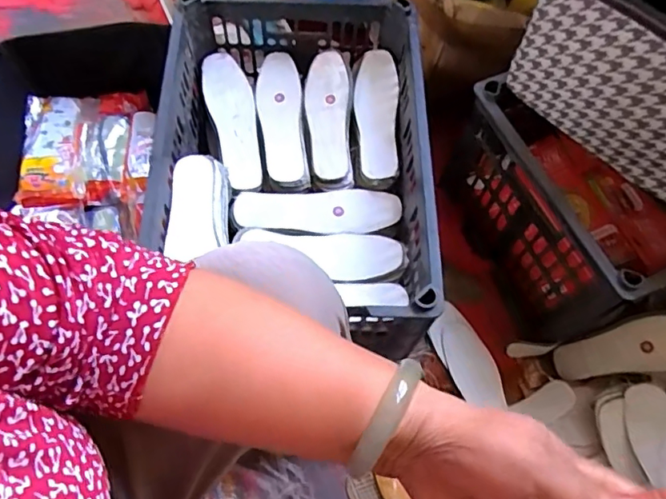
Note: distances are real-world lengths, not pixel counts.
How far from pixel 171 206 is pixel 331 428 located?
482 mm

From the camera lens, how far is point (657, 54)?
539mm

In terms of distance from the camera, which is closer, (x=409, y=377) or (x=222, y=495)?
(x=409, y=377)

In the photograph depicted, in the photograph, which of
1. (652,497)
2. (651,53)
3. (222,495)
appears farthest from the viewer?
(222,495)

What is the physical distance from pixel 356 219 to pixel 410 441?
0.498 metres

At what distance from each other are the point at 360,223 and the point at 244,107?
26.0 centimetres

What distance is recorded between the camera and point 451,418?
0.899ft

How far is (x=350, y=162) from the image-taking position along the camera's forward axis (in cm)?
77.8

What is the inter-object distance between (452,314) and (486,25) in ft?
1.466

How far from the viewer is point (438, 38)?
846mm

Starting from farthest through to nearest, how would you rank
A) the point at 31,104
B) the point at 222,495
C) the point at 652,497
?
1. the point at 31,104
2. the point at 222,495
3. the point at 652,497

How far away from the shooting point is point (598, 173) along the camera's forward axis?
0.910 meters

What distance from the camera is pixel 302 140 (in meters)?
0.802

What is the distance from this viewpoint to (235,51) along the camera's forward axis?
86.6 centimetres

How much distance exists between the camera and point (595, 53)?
1.917 feet

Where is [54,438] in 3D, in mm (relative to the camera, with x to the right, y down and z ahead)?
(-143, 98, 263)

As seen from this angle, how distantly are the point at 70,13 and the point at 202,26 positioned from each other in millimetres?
582

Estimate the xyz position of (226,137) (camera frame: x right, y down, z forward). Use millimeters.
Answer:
(-161, -169, 795)

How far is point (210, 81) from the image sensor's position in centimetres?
80.6

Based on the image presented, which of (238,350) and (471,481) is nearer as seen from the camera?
(471,481)

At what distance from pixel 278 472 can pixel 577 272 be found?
1.614ft

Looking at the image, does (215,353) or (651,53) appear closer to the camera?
(215,353)

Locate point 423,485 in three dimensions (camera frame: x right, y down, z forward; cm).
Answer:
(4.9, 12.8, 28.2)
